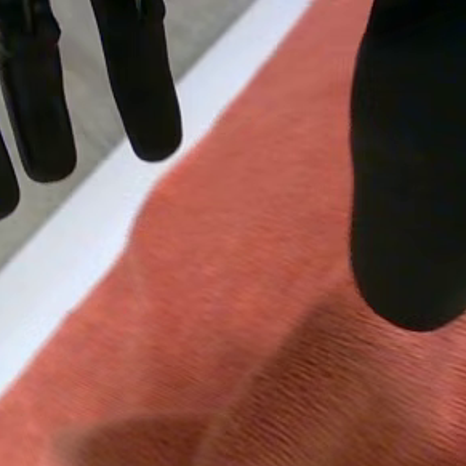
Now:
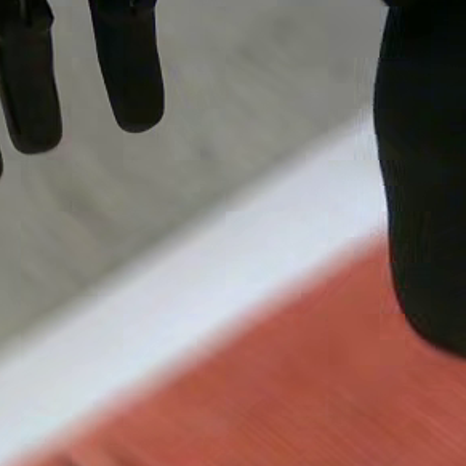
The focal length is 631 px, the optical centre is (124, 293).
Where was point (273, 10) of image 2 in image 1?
out of view
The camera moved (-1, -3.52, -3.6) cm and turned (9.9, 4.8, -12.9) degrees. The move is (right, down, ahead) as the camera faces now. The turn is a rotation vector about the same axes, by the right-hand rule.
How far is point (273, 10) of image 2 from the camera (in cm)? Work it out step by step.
Match in image 1: out of view, so can't triangulate
Depth ≈ 84.6 cm
